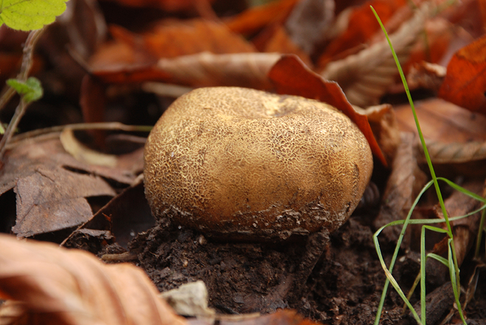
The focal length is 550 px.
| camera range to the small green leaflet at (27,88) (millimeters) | 149 |
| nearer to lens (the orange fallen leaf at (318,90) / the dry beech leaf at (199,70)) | orange fallen leaf |
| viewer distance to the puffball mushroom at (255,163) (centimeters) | 12.9 |
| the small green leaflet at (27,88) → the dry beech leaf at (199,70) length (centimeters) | 6.4 |
